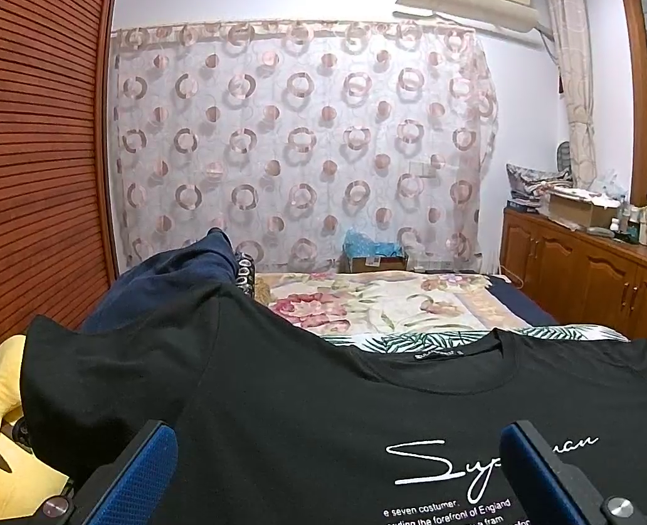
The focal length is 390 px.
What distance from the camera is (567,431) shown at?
26.5 cm

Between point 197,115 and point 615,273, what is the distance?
7.047 feet

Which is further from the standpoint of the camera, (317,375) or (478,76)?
(478,76)

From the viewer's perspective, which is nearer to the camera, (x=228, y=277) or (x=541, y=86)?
(x=228, y=277)

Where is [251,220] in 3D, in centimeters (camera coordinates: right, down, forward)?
(-39.5, -23.5, 211.6)

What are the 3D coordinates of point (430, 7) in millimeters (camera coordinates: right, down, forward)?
(566, -1459, 1772)

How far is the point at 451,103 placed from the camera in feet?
6.535

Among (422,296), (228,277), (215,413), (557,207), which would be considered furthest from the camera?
(557,207)

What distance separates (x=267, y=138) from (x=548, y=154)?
5.610 feet

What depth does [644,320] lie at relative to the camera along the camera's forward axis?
1.103 metres

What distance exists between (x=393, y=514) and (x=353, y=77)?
6.876 feet

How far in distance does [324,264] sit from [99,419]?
2.016 meters

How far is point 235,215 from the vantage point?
210.1 cm

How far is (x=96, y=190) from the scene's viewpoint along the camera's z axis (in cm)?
107.4

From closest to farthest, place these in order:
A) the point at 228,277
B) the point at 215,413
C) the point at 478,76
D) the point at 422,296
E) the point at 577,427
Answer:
1. the point at 215,413
2. the point at 577,427
3. the point at 228,277
4. the point at 422,296
5. the point at 478,76

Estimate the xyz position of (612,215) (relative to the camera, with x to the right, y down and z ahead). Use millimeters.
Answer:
(1393, -288, 1504)

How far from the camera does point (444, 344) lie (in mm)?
436

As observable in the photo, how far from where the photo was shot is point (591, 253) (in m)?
1.448

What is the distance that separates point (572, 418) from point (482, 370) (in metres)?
0.113

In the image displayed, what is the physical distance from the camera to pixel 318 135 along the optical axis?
2020 mm

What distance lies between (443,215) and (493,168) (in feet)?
1.437

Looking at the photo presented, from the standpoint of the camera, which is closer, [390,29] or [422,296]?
[422,296]

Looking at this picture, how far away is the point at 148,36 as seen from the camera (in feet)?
5.679
